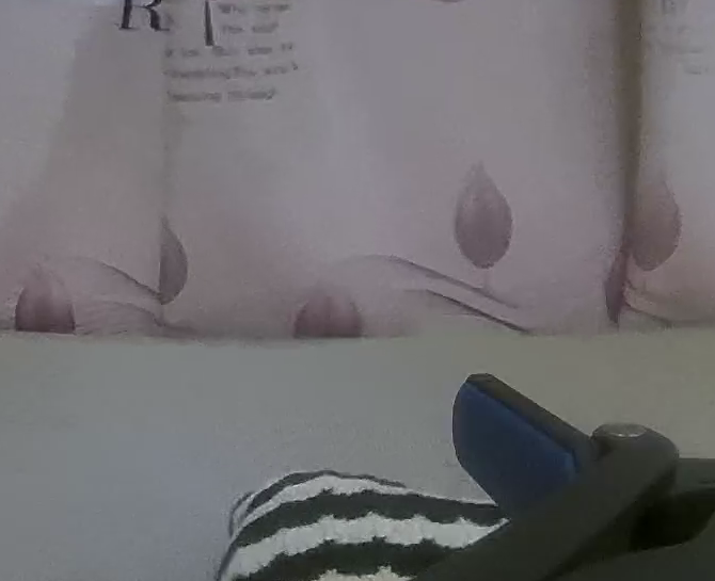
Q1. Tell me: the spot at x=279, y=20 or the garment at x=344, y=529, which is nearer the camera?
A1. the garment at x=344, y=529

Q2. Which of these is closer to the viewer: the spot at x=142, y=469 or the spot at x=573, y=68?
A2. the spot at x=142, y=469

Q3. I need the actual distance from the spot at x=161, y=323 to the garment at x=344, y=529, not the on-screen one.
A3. 17.4 in

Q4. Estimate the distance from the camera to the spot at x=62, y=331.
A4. 26.8 in

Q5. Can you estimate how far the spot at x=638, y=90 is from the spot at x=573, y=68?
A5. 2.6 in

